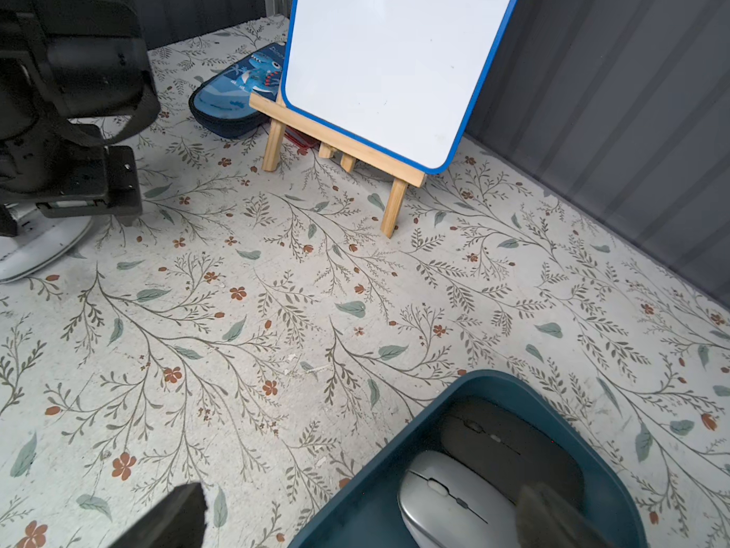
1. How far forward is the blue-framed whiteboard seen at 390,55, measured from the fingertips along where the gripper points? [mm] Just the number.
349
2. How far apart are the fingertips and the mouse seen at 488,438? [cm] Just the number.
21.6
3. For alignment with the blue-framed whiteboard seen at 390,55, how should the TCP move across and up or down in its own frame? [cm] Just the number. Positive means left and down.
[-2.0, -13.4]
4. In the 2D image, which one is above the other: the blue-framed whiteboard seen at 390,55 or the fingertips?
the blue-framed whiteboard seen at 390,55
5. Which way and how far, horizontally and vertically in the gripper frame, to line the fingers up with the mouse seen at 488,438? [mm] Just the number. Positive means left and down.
[-96, 128]
